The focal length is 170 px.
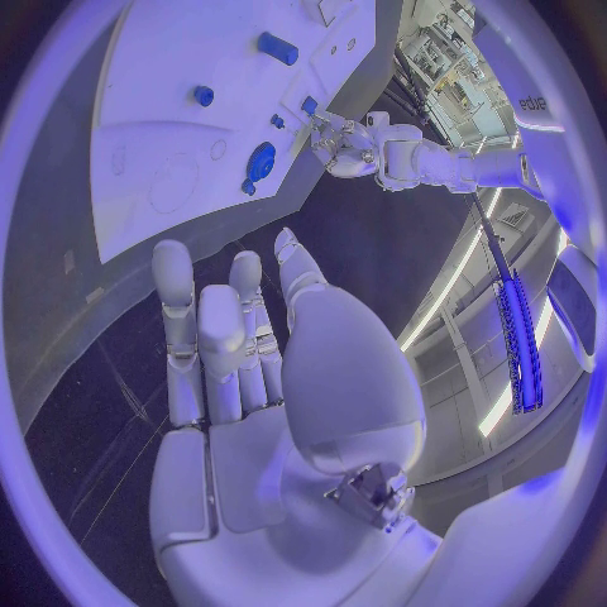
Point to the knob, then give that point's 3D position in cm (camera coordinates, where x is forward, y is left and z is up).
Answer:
[262,159], at (23.6, 5.7, 18.5)

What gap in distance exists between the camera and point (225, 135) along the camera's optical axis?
157 millimetres

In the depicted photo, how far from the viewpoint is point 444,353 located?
6.664 feet

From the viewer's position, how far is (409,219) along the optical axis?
0.771 metres

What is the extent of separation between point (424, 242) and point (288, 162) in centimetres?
87.3

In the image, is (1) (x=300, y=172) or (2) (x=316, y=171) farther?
(2) (x=316, y=171)

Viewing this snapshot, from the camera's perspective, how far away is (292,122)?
0.237m

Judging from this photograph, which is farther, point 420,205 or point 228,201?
point 420,205

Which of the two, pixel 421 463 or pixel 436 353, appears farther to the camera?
pixel 436 353

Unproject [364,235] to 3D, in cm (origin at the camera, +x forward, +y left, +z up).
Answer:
(86.9, -37.0, 29.6)

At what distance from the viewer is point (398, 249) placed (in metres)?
0.856

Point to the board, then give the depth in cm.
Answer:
[165, 152], 10.7 cm

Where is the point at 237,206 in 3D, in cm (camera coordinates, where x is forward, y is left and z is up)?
(30.9, 12.1, 15.5)

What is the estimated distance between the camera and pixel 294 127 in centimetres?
25.2

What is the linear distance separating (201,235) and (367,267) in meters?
0.889

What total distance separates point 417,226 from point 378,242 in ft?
0.800

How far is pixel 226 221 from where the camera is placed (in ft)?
1.029

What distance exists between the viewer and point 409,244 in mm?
829

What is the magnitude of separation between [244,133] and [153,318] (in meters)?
0.710
